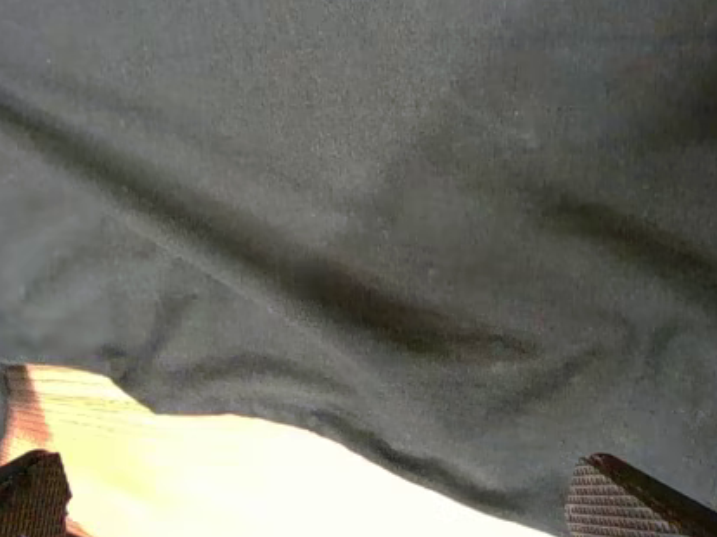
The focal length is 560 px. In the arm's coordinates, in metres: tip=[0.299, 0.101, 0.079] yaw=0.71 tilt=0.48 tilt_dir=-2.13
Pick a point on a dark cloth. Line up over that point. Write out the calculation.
Dark cloth: pixel (435, 212)
Going straight down, the gripper lands at: (456, 250)
Gap right in the image ≈ -0.007 m
Gap up in the image ≈ 0.010 m
Image right, in the arm's axes = (cos(yaw), sin(yaw)) = (cos(0.71), sin(0.71)) = (0.758, 0.652)
Image up, in the arm's axes = (-sin(yaw), cos(yaw)) = (-0.652, 0.758)
Move = gap right · image right + gap up · image up = -0.007 · (0.758, 0.652) + 0.010 · (-0.652, 0.758) = (-0.012, 0.003) m
Goal = tip + move = (0.299, 0.101) + (-0.012, 0.003) = (0.287, 0.104) m
Distance to move = √((-0.012)² + 0.003²) = 0.012 m
Already lined up (within 0.02 m)? 0.012 < 0.02, so yes
